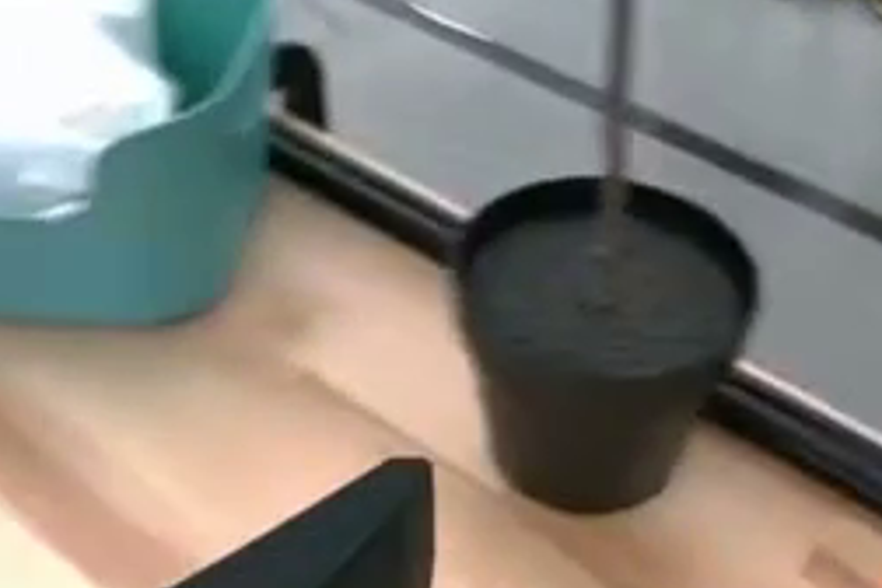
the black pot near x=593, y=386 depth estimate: 0.402 meters
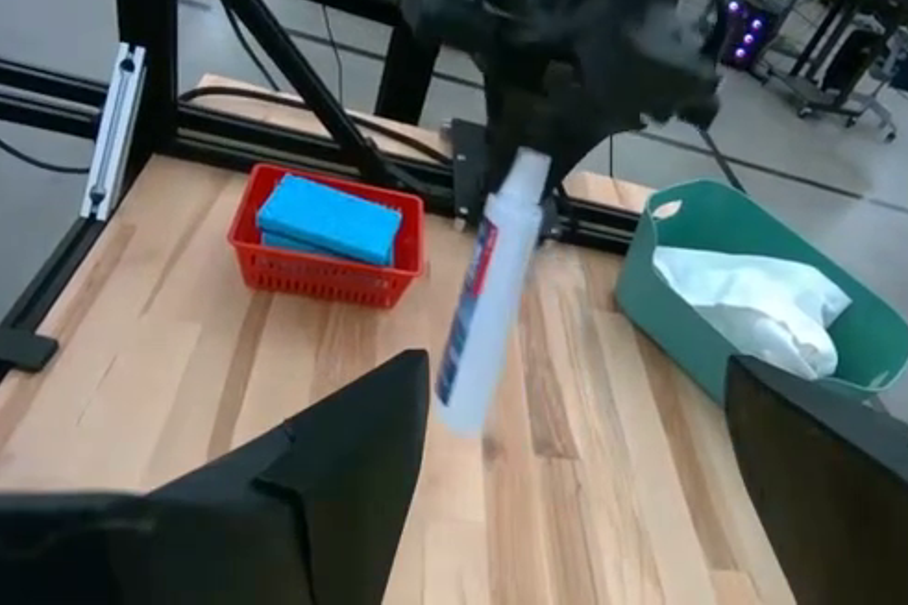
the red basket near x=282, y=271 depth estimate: 0.489 meters
